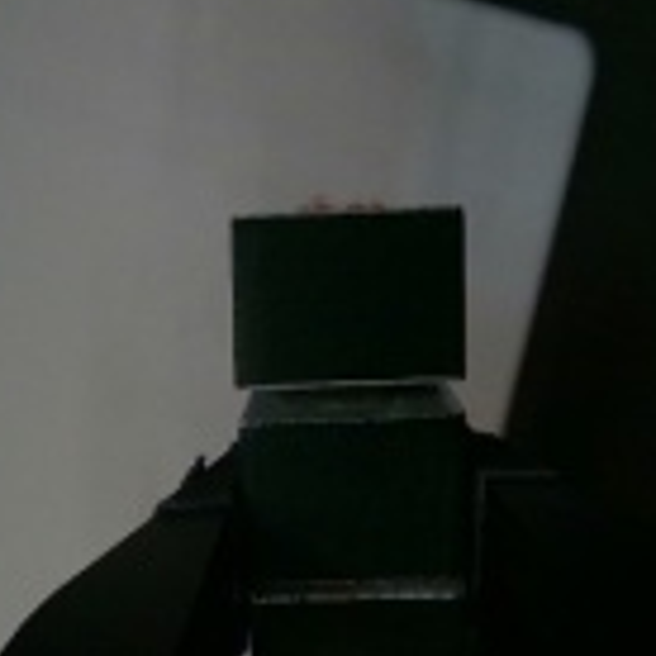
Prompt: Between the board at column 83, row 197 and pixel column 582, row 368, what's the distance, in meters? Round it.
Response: 0.19

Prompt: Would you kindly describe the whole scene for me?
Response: This is a dim, slightly blurry view with dark, boxy parts, probably belonging to the gripper, rising from the bottom. Behind them is a pale grey flat surface, with a very dark area on the right. A few faint reddish bits peek out above the uppermost dark block.

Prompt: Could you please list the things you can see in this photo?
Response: I can see dark, block-shaped gripper parts, a pale flat surface, and some small reddish marks or bits just above the top block.

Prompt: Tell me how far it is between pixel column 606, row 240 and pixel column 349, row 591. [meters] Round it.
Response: 0.14

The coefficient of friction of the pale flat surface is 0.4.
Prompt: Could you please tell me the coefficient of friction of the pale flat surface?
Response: The coefficient of friction of the pale flat surface is 0.4.

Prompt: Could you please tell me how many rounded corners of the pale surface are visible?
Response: Just one

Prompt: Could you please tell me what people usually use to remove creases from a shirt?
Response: A clothes iron

